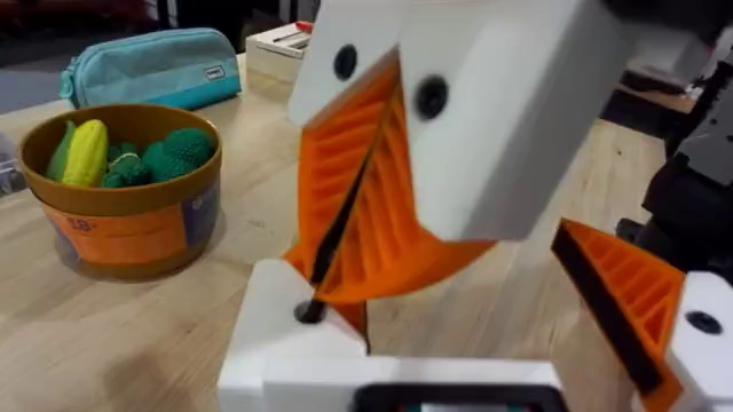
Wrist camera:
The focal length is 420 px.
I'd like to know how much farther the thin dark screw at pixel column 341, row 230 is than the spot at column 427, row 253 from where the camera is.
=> Looks like 3.7 centimetres.
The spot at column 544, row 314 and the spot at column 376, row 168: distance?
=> It comes to 31.8 centimetres.
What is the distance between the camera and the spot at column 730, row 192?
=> Maybe 36.1 centimetres.
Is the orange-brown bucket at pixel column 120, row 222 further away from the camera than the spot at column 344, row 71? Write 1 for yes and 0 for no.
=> 1
